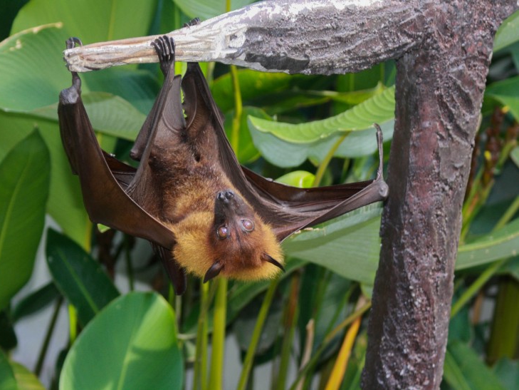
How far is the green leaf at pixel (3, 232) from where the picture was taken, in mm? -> roughly 1178 mm
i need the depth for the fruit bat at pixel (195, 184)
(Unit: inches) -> roughly 40.2 in
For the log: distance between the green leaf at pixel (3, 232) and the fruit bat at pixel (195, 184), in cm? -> roughly 29.7 cm
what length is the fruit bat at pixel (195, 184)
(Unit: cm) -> roughly 34.6 cm
